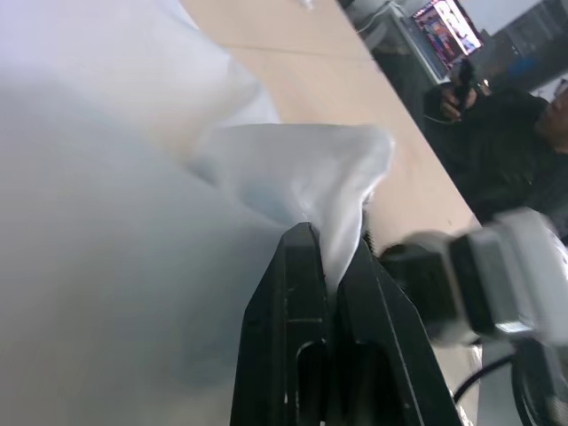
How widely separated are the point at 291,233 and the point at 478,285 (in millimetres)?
93

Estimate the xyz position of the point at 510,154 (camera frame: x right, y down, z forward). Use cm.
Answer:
(62.0, -16.1, 93.9)

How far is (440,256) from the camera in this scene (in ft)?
0.576

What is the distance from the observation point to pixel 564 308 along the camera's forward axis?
0.373 ft

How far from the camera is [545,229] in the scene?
0.403 feet

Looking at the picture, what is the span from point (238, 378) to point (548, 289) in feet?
0.374

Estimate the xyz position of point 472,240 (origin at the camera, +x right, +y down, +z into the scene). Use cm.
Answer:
(7.3, 1.0, 13.4)

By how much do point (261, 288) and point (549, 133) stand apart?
1.145 m

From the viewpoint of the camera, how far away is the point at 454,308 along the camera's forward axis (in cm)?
16.3

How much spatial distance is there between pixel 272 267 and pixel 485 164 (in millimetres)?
1050

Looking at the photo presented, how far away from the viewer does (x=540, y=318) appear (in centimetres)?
11.6

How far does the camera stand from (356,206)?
0.078 metres

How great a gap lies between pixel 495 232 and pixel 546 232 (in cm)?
1.6

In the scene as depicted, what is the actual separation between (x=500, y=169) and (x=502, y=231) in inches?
37.91

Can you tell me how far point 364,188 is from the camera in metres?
0.083

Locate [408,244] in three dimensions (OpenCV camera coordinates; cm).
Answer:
(7.3, 1.8, 20.2)

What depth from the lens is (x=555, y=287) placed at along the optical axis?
0.379 feet

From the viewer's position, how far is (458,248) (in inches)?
5.45
